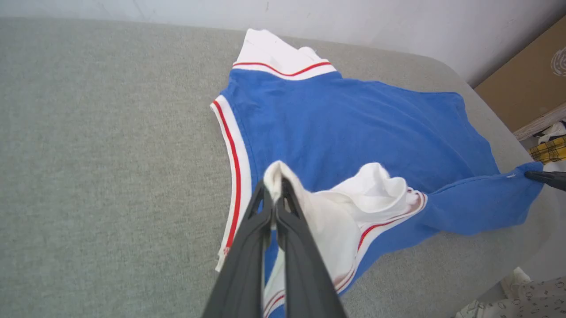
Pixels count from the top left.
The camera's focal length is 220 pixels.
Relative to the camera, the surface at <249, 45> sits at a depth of 0.316 metres.
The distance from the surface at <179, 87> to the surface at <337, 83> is 0.220 metres.
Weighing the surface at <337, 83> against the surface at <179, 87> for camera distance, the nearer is the surface at <179, 87>.
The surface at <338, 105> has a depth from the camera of 0.310 metres.
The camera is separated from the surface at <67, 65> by 0.244 metres.
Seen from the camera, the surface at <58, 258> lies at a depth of 0.152 metres.
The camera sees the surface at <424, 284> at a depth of 0.232 metres.
